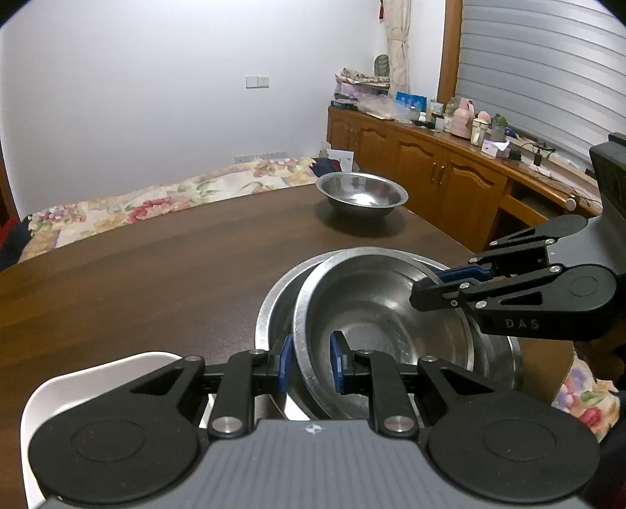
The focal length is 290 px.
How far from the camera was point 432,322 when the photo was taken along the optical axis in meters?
0.208

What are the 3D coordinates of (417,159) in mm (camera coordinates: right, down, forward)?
(541, -631, 1449)

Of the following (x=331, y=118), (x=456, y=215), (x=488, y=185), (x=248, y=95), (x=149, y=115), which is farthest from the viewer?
(x=331, y=118)

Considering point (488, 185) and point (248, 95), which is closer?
point (488, 185)

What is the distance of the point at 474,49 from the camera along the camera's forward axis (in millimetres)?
1250

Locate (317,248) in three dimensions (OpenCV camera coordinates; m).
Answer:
(0.000, -0.031, 0.341)

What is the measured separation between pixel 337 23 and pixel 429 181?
151.6 centimetres

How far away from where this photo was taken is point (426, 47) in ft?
4.855

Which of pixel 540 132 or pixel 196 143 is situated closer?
pixel 540 132

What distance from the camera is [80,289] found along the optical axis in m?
0.250

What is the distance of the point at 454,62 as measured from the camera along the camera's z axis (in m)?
1.398

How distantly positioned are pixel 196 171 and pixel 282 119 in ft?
2.412

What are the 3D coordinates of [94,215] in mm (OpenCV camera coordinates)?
(-914, -242, 922)

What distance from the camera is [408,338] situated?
21.5cm

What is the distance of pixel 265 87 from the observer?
68.95 inches

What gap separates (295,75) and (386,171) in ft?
3.332

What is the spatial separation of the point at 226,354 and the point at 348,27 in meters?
2.487

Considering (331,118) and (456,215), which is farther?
(331,118)

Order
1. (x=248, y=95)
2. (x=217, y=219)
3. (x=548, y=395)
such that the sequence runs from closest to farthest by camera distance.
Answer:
(x=548, y=395) < (x=217, y=219) < (x=248, y=95)

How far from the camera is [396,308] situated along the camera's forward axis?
0.223 m

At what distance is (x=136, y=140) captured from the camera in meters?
1.520

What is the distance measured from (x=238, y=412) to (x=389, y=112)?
1.932m

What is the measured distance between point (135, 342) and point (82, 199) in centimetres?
205.0
